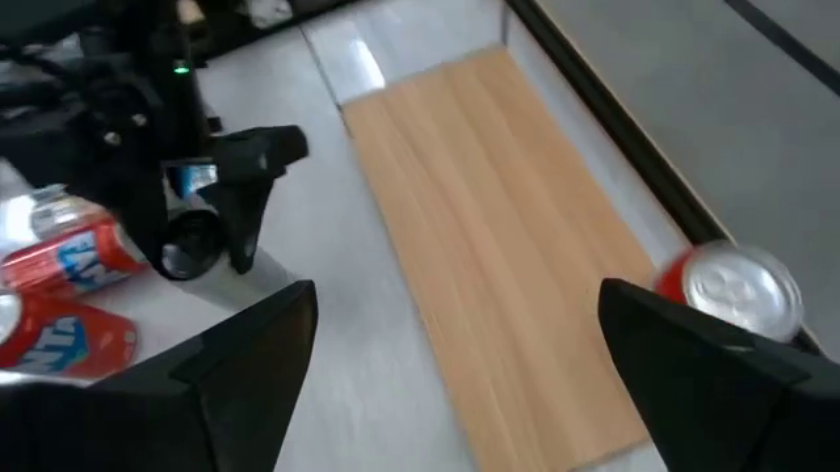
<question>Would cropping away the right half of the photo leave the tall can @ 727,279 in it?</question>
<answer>no</answer>
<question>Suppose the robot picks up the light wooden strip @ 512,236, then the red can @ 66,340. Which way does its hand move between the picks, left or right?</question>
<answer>left</answer>
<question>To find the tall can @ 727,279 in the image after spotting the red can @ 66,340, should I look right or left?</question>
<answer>right</answer>
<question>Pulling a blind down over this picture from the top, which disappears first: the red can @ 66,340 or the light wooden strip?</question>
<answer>the light wooden strip</answer>
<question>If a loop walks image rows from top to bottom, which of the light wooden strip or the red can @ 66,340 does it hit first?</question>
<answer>the light wooden strip</answer>
